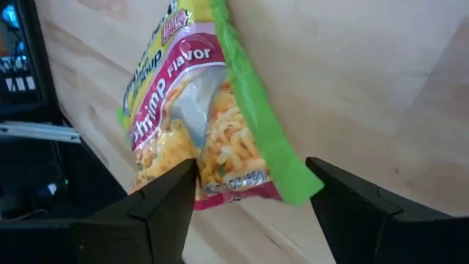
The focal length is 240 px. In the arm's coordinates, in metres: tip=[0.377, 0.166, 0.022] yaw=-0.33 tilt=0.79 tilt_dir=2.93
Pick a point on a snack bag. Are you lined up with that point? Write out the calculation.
Snack bag: pixel (186, 123)
Spot straight below the gripper: (256, 171)
Gap right in the picture ≈ -0.023 m
Gap up in the picture ≈ 0.023 m
Picture right, in the arm's axes = (cos(yaw), sin(yaw)) = (cos(-0.33), sin(-0.33)) = (0.946, -0.324)
Picture up, in the arm's axes = (-sin(yaw), cos(yaw)) = (0.324, 0.946)
Move = gap right × picture right + gap up × picture up = -0.023 × (0.946, -0.324) + 0.023 × (0.324, 0.946) = (-0.014, 0.029) m
Goal = tip + move = (0.377, 0.166) + (-0.014, 0.029) = (0.363, 0.195) m
Distance to move = √((-0.014)² + 0.029²) = 0.032 m
Lined up (within 0.02 m)? 0.032 ≥ 0.02, so no
